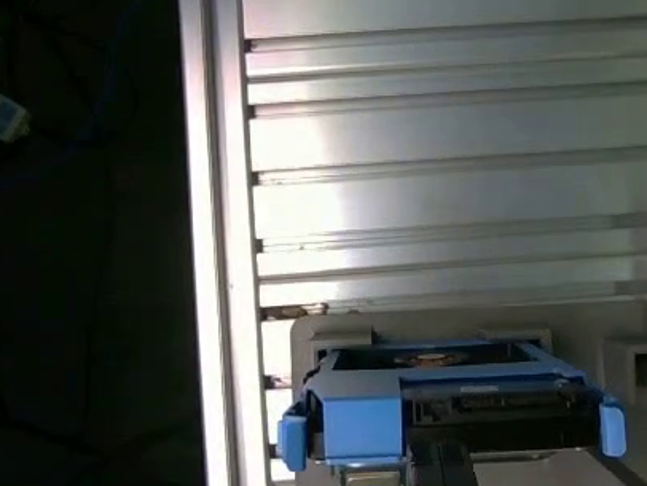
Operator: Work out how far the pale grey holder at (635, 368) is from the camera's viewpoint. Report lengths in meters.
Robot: around 0.310 meters
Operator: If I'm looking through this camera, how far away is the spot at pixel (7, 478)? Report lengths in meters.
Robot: around 1.261 meters
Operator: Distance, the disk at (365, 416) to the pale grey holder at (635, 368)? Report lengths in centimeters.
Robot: around 17.7 centimeters
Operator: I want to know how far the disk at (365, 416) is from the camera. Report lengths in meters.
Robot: around 0.212 meters
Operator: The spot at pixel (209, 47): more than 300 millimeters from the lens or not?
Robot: yes
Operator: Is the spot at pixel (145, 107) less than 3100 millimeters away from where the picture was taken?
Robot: yes
